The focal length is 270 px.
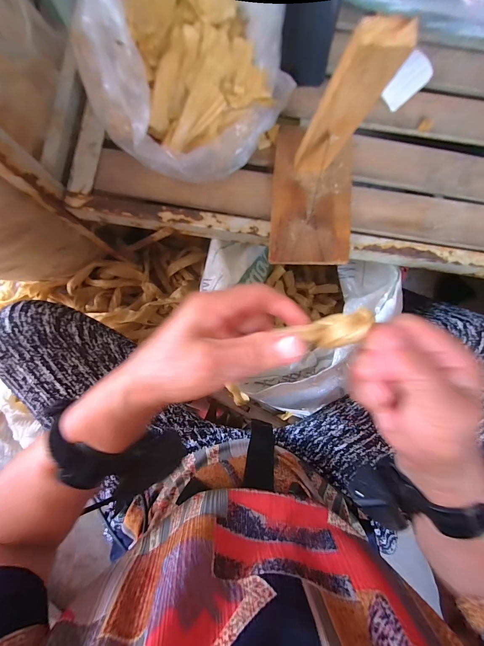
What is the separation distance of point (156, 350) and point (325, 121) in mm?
265

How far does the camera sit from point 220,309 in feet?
0.569

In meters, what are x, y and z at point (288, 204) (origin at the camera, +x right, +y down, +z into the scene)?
(0.061, -0.153, 0.355)

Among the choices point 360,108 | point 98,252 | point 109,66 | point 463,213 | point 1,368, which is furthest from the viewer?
point 98,252

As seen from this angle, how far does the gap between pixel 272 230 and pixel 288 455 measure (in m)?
0.281

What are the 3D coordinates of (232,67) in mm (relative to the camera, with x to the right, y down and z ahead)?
(-10, -287, 309)

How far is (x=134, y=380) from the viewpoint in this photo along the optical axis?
0.576ft

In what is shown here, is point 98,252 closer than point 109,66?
No

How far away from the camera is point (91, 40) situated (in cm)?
28.5

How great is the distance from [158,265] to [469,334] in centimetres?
60.2

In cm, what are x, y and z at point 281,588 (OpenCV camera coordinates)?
(2.6, 17.4, 18.0)

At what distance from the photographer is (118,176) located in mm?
362

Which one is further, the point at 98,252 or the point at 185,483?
the point at 98,252

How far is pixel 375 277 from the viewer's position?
42.4 centimetres

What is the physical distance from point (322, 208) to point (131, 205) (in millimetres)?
248

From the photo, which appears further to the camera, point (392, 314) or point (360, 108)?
point (392, 314)

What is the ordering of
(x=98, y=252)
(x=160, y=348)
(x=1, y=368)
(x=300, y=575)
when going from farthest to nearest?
(x=98, y=252), (x=1, y=368), (x=300, y=575), (x=160, y=348)

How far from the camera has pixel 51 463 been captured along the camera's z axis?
19.5 centimetres

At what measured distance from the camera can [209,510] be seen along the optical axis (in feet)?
0.760

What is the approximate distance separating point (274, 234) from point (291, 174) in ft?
0.270

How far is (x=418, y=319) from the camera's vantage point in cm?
16.3

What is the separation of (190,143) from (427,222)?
1.054 feet

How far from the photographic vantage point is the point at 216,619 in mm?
164
